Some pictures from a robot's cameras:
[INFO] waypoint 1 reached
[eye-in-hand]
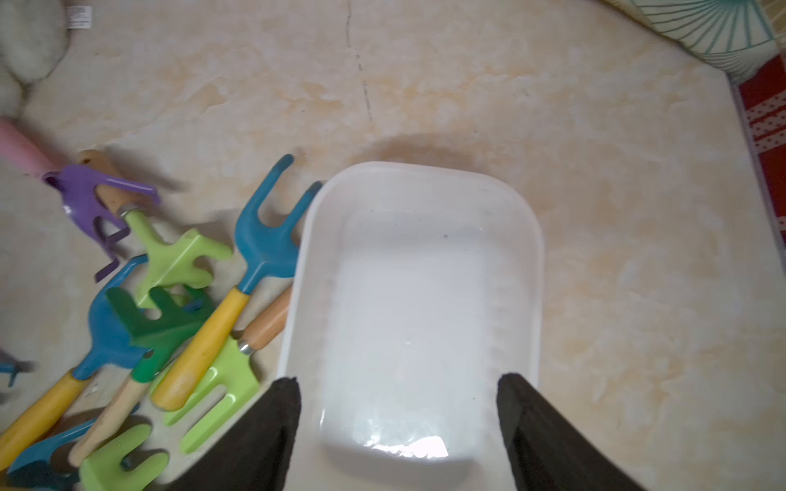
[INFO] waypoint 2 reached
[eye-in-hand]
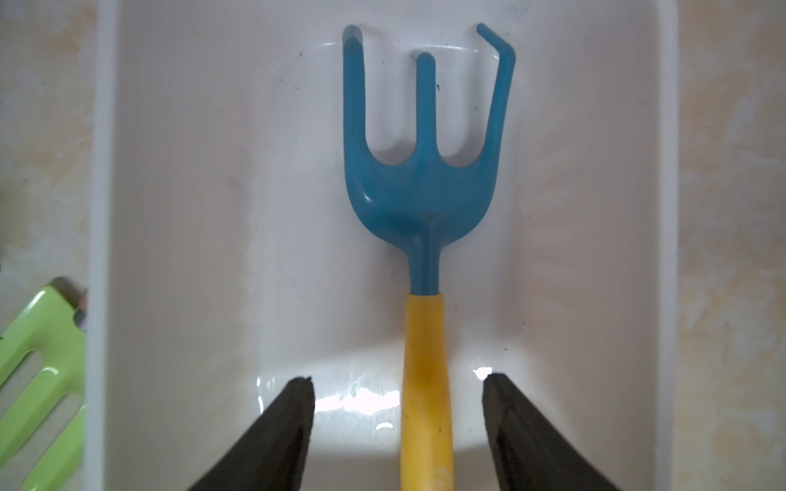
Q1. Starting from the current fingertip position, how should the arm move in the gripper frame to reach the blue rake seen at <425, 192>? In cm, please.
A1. right by 1.1 centimetres / up by 5.5 centimetres / forward by 4.7 centimetres

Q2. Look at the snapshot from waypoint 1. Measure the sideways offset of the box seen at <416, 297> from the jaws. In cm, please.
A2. right by 1.7 centimetres

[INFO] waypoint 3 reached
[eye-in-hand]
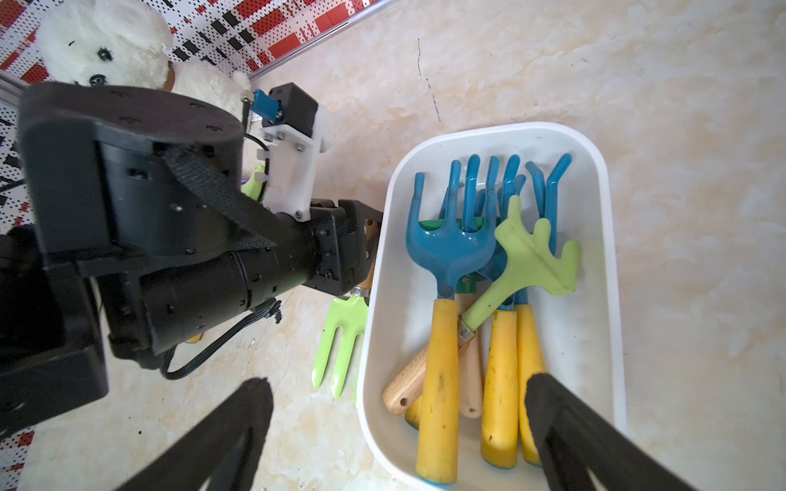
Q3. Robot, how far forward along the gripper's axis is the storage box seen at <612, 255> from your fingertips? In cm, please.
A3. 8.6 centimetres

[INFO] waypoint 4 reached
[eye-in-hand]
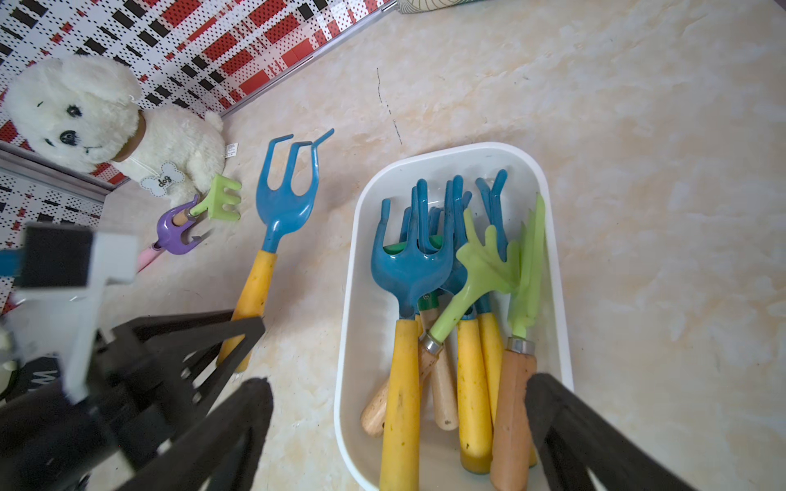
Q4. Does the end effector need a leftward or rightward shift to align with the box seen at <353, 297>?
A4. left

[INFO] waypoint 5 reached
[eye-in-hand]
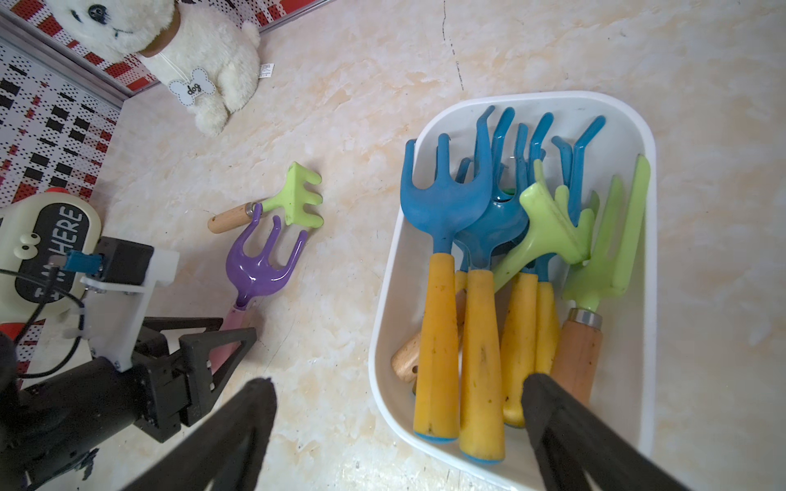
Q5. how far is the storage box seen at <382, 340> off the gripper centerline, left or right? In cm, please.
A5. left by 1.1 centimetres

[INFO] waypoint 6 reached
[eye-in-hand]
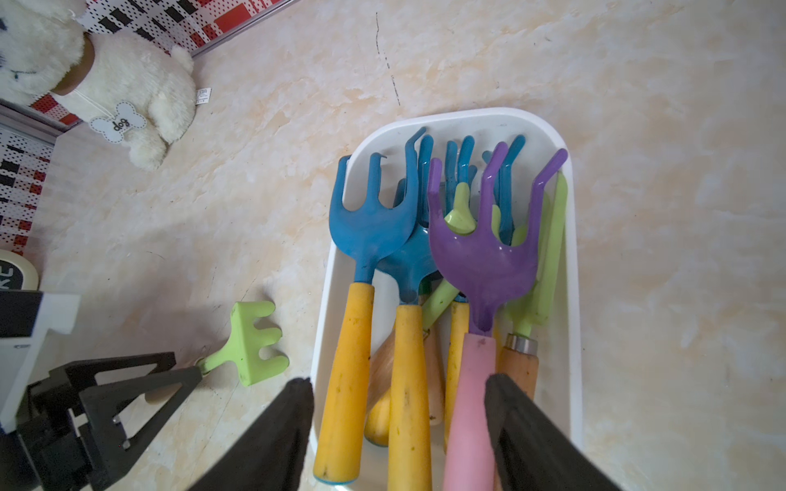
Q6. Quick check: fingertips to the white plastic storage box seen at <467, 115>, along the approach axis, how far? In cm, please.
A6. 16.0 centimetres

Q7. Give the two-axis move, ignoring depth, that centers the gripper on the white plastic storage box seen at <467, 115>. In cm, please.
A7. right by 5.2 centimetres / up by 7.5 centimetres

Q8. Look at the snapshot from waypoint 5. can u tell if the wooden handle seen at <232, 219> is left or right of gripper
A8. left

